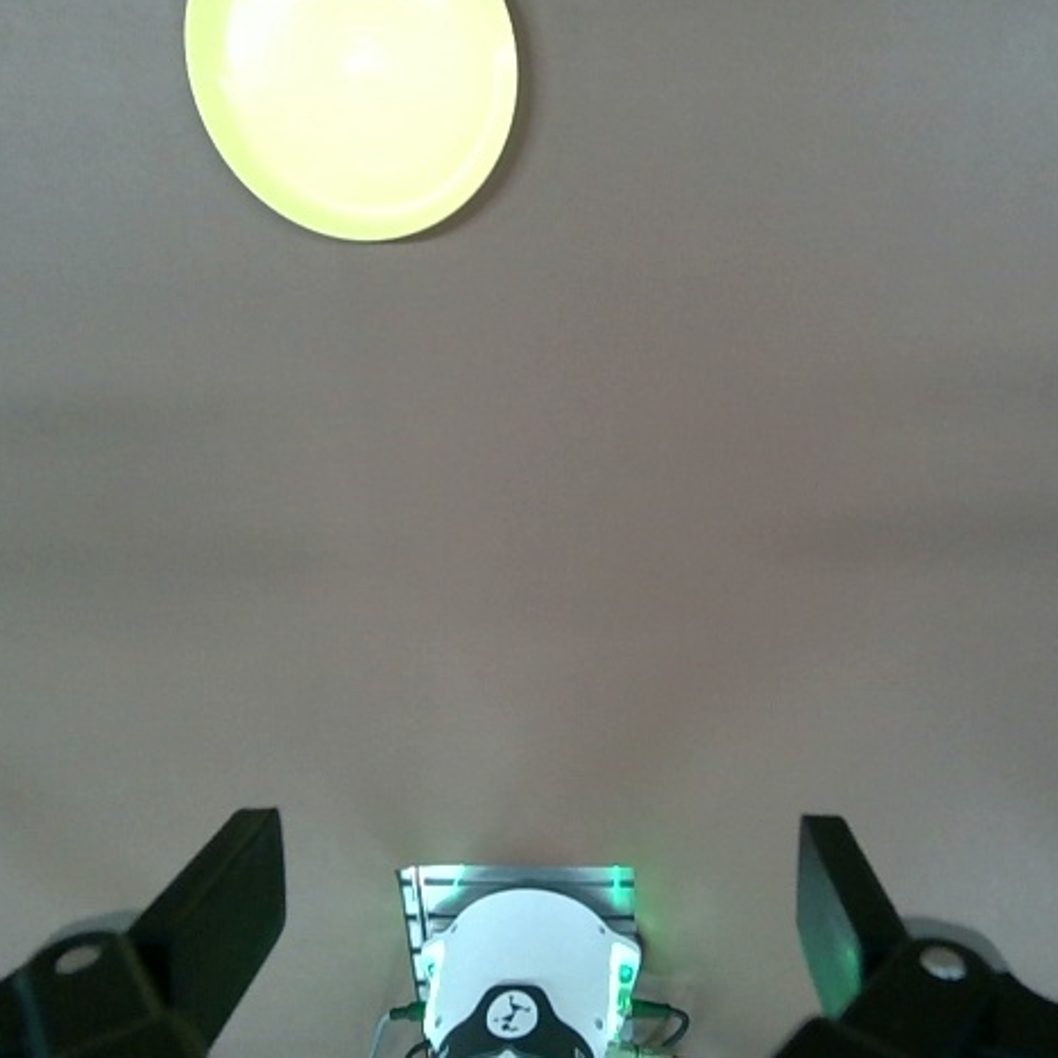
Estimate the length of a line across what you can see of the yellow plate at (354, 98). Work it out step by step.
Physical span: about 18.1 cm
Edges: (198, 106), (515, 106)
Span in pixels = 515 - 198 = 317 px
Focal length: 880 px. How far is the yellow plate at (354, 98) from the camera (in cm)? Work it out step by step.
Depth = focal length * physical span / span in pixels = 880 * 18.1 / 317 = 50.2 cm
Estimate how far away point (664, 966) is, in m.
0.766
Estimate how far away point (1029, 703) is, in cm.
65.7
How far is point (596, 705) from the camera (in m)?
0.665
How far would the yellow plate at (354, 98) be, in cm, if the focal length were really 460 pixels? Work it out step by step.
Depth = focal length * physical span / span in pixels = 460 * 18.1 / 317 = 26.3 cm
